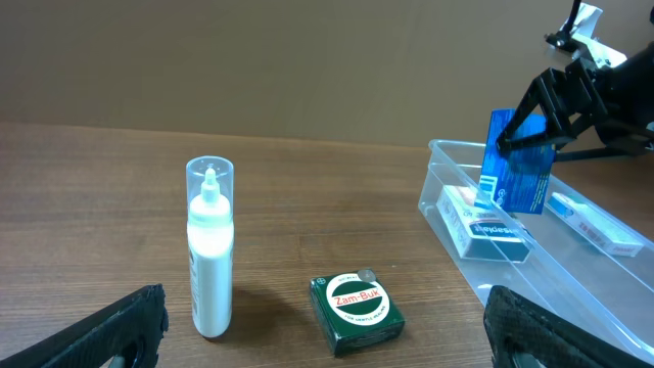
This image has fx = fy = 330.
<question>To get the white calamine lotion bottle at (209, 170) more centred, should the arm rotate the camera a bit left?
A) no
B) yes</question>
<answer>B</answer>
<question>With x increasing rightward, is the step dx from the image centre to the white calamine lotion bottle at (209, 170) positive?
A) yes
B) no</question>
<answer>B</answer>
